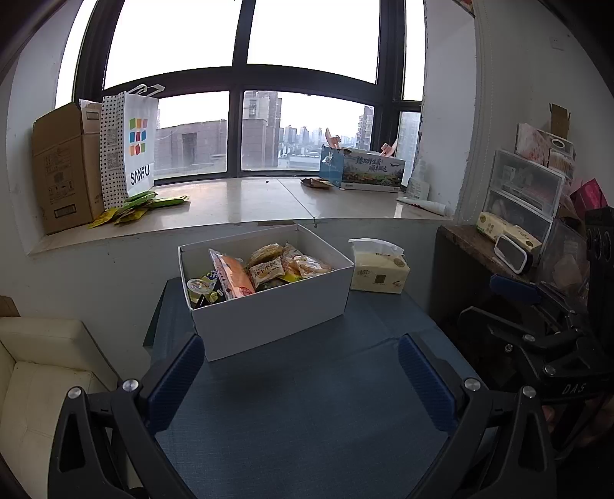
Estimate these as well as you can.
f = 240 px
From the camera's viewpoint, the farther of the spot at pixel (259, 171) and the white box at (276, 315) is the spot at pixel (259, 171).
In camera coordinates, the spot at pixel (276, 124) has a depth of 92.8 cm.
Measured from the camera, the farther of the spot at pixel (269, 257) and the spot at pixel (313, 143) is the spot at pixel (313, 143).
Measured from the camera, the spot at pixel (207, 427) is 25.4 cm away.
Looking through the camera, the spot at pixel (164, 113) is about 73.5 cm away.
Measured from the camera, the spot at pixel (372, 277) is 52.8 cm away.
